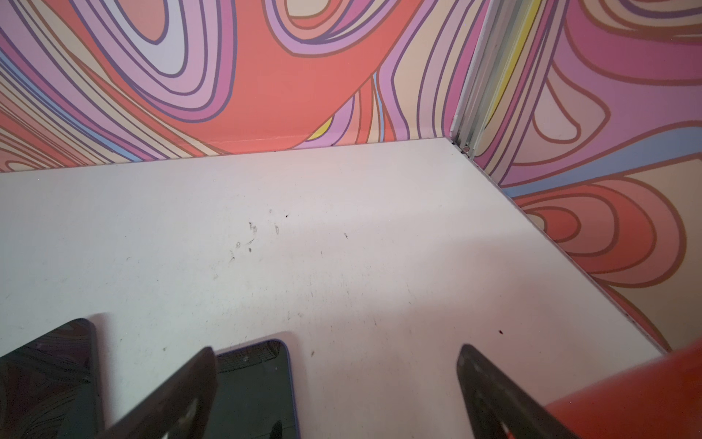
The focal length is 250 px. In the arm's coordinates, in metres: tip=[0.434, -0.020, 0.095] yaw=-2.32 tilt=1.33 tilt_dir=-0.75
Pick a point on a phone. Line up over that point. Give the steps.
Phone: at (254, 388)
Going straight down, the gripper lands at: (338, 420)
Offset right in the image ≈ -0.053 m
Offset up in the image ≈ 0.013 m
Image right, in the arm's axes = (cos(yaw), sin(yaw)) = (cos(-2.32), sin(-2.32)) = (-0.681, -0.732)
Image up, in the arm's axes = (-sin(yaw), cos(yaw)) = (0.732, -0.681)
Move = offset right * image right + offset up * image up = -0.053 * (-0.681, -0.732) + 0.013 * (0.732, -0.681) = (0.046, 0.030) m
Goal = tip + move = (0.434, -0.020) + (0.046, 0.030) = (0.480, 0.010) m
Distance to move = sqrt(0.046^2 + 0.030^2) = 0.055 m
Lined up to begin with (within 0.02 m)? 0.055 >= 0.02, so no
